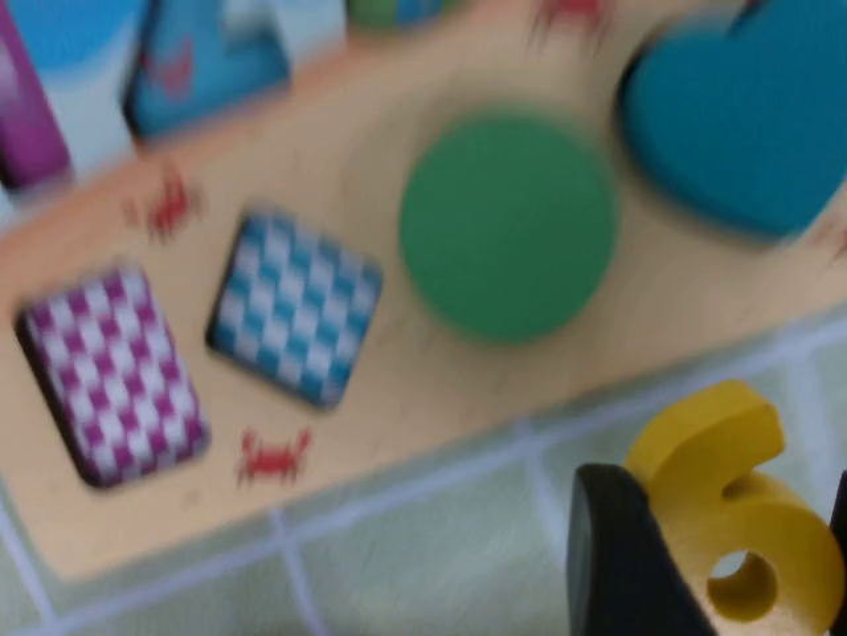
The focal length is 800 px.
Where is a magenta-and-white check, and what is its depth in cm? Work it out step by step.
Pixel: (113, 375)
Opposite edges: (74, 286), (152, 472)
Span in pixels = √((152 - 74)² + (472 - 286)²) = 202 px
True span ≈ 3.4 cm
Depth = focal length × true span / span in pixels = 800 × 3.4 / 202 = 13.5 cm
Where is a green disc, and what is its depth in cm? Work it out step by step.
Pixel: (506, 225)
Opposite edges: (508, 113), (508, 341)
Span in pixels = 341 - 113 = 228 px
True span ≈ 3.4 cm
Depth = focal length × true span / span in pixels = 800 × 3.4 / 228 = 11.9 cm
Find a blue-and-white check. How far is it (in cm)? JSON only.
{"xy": [294, 305], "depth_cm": 13.3}
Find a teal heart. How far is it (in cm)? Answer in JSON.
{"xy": [741, 122], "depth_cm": 11.8}
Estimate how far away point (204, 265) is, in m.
0.13
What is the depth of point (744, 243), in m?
0.13
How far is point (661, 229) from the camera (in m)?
0.13
